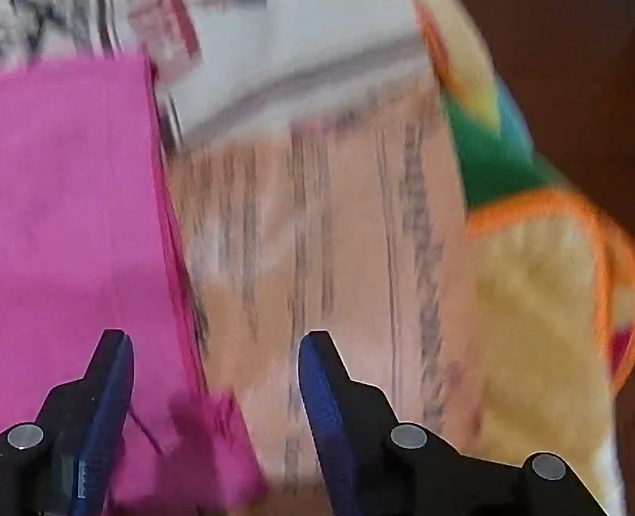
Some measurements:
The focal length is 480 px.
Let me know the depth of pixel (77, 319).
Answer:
16.5cm
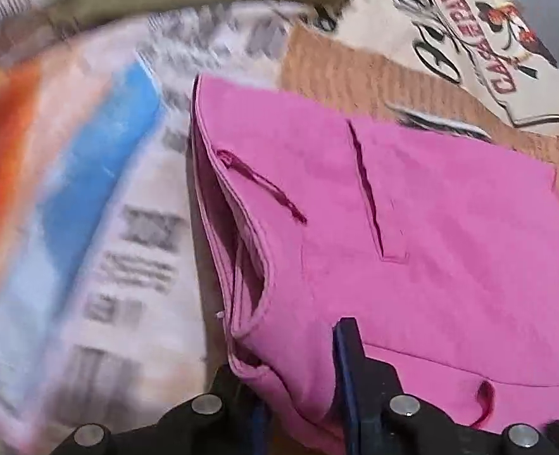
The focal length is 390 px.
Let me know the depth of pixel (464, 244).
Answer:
21.7cm
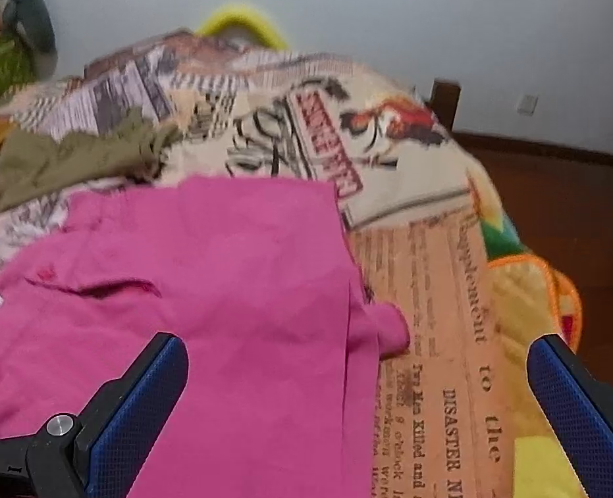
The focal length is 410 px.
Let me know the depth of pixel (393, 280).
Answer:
36.7cm
